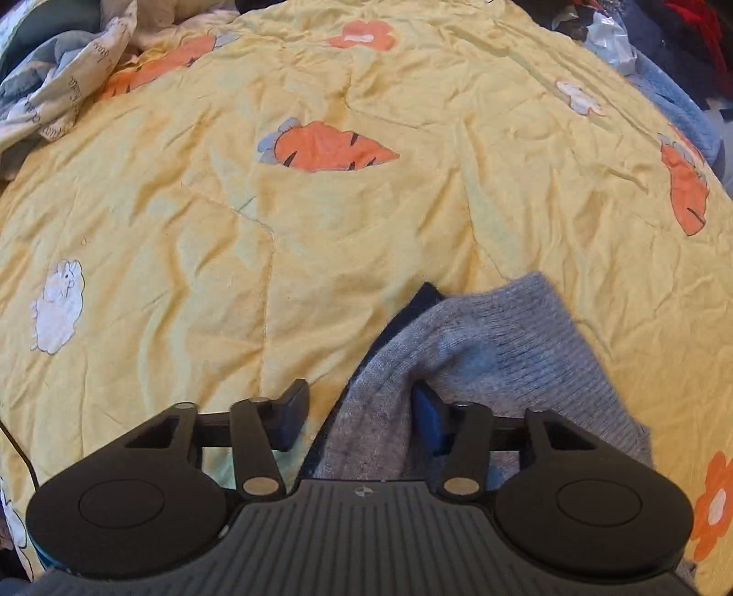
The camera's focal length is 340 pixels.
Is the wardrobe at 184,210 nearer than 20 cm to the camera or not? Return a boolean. No wardrobe visible
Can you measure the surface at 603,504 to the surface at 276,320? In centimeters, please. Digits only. 16.4
